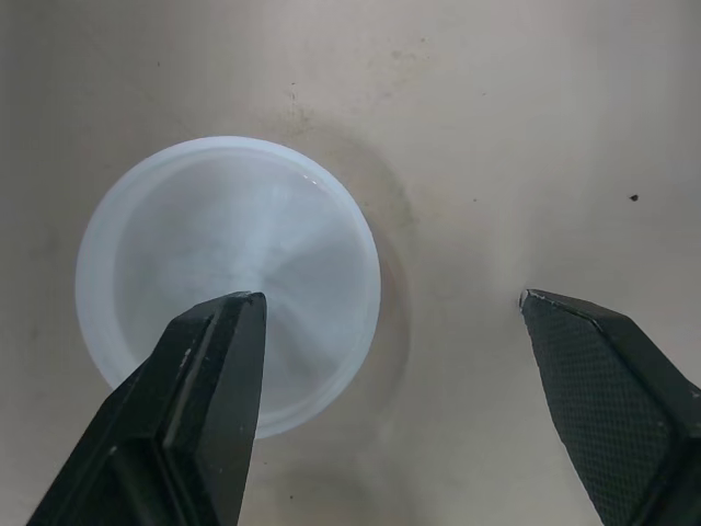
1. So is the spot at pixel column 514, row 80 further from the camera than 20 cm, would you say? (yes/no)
no
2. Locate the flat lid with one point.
column 228, row 279
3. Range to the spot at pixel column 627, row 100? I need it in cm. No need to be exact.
10 cm
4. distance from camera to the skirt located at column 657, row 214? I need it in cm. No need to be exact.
can't see any skirt
